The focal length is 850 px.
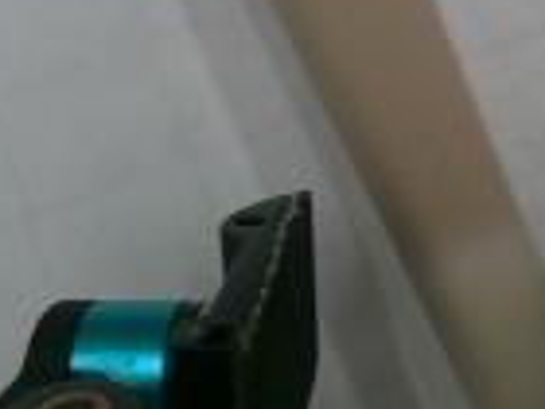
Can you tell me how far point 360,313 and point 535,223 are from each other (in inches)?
1.08

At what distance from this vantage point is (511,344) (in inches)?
4.24

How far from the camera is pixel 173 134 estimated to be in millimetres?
124

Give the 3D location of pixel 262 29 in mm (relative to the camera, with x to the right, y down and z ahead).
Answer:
(-1, -26, 127)

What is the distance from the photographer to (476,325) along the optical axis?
0.357 ft

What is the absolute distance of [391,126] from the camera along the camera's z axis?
118 mm

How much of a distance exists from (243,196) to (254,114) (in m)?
0.01

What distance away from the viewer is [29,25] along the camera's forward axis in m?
0.13

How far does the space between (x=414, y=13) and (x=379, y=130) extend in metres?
0.02

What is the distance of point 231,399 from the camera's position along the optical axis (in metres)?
0.07

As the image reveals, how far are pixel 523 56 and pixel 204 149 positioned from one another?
0.158 ft

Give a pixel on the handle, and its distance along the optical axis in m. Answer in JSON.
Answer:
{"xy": [395, 52], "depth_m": 0.121}

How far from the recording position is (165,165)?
122 millimetres

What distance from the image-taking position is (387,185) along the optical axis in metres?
0.12

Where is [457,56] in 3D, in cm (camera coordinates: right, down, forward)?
(2.7, -2.2, 12.2)
